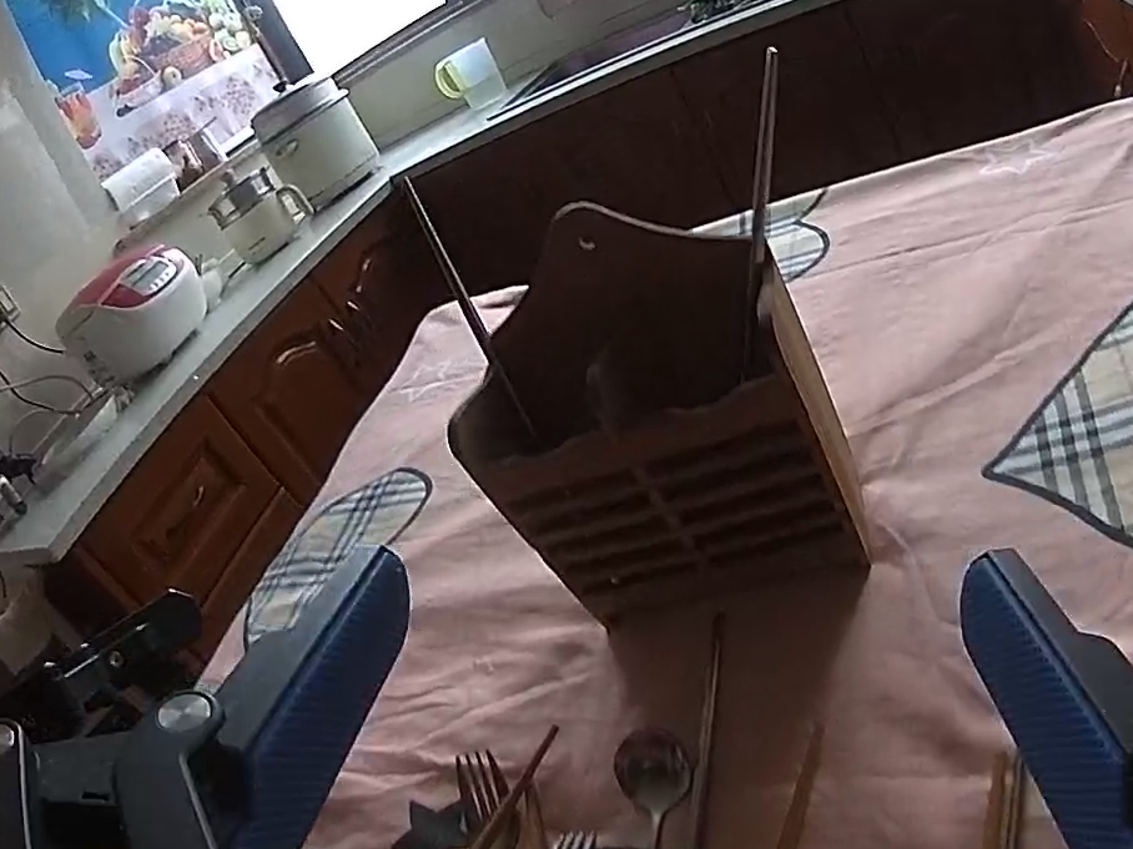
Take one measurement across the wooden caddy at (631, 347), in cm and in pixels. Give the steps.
True size ≈ 18.9 cm
Opposite edges: (604, 209), (681, 603)
Size in pixels = sqrt((681 - 604)^2 + (603 - 209)^2) = 401 px
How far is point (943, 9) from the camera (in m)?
1.226
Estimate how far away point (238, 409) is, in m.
1.182
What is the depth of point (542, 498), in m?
0.328
